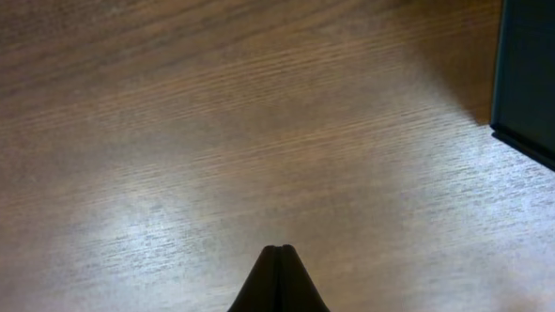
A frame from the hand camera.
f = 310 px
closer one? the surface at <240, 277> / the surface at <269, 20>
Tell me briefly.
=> The closer one is the surface at <269, 20>.
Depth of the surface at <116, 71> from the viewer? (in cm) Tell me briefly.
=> Approximately 16.2 centimeters.
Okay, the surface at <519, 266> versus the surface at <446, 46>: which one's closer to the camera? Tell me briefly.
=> The surface at <446, 46> is nearer.
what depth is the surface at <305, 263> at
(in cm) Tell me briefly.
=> Around 22.4 centimeters.
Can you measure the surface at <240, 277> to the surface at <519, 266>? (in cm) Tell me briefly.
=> Somewhere around 21.0 centimeters.
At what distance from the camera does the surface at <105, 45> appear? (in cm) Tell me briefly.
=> Somewhere near 15.6 centimeters.
